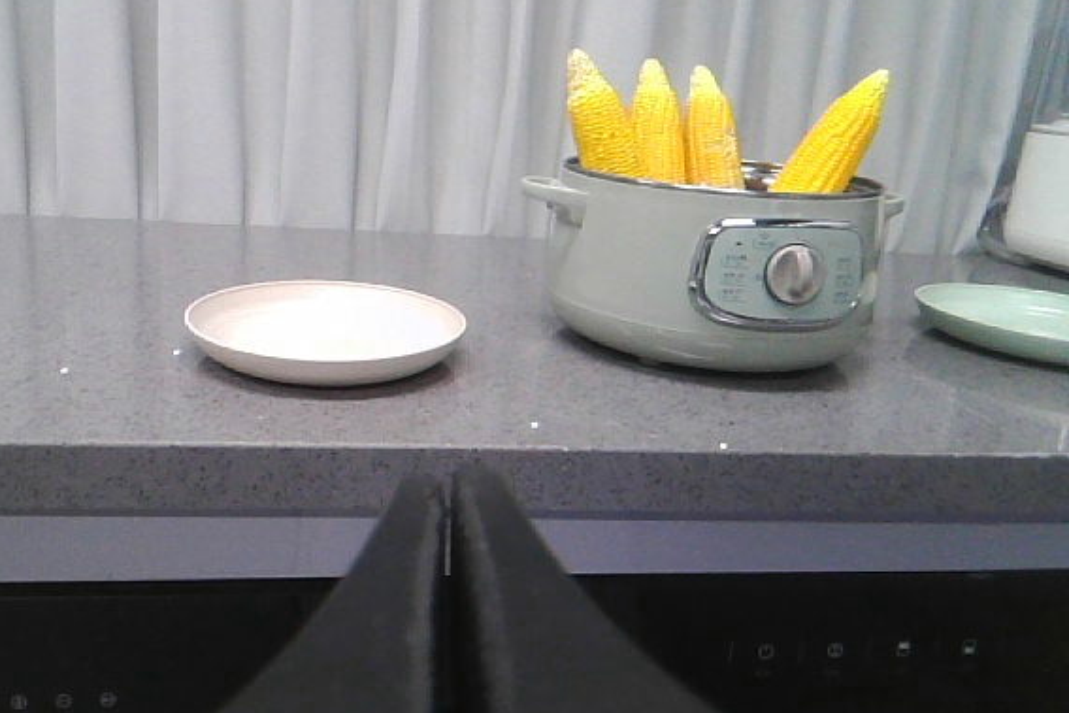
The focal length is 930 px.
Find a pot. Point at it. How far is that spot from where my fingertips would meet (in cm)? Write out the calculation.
Where the fingertips would meet: at (447, 534), depth ≈ 12.0 cm
Pot: at (749, 278), depth ≈ 61.4 cm
Forward = object depth − fingertip depth = 61.4 − 12.0 = 49.4 cm
Right of the fingertips ≈ 19.8 cm
Down from the fingertips ≈ -4.5 cm
Straight-line distance = √(forward² + right² + down²) = √(49.4² + 19.8² + (-4.5)²) = 53.4 cm
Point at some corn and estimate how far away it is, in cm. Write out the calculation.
Position in the image: (824, 165)
Edges: (816, 120), (864, 154)
Size in the image = √((864 − 816)² + (154 − 120)²) = 59 px
Actual size ≈ 4.4 cm
Distance from the camera = focal length × actual size / size in the image = 930 × 4.4 / 59 = 69.4 cm
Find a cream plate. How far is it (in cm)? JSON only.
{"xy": [291, 331], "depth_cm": 68.3}
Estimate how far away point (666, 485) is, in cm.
54.1
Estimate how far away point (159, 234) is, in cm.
102.4
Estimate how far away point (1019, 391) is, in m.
0.68
